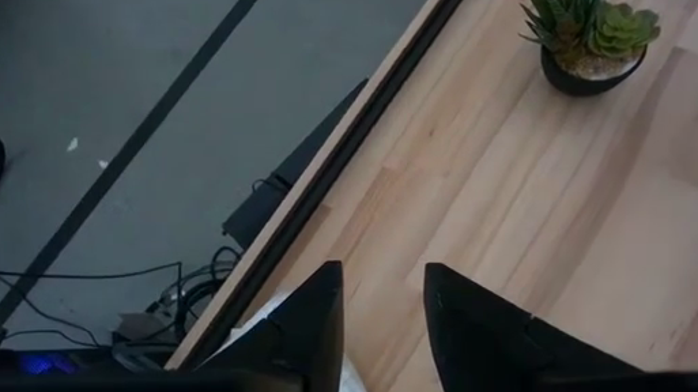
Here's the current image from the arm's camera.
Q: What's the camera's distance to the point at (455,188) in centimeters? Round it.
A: It's roughly 51 cm from the lens.
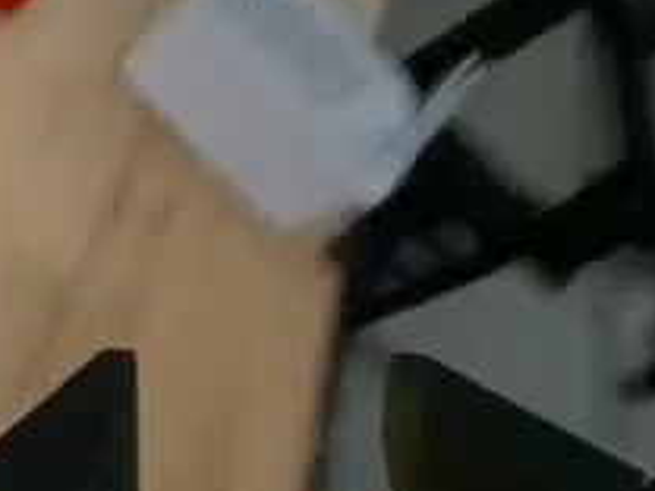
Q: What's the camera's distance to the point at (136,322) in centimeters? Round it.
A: It's roughly 59 cm from the lens.
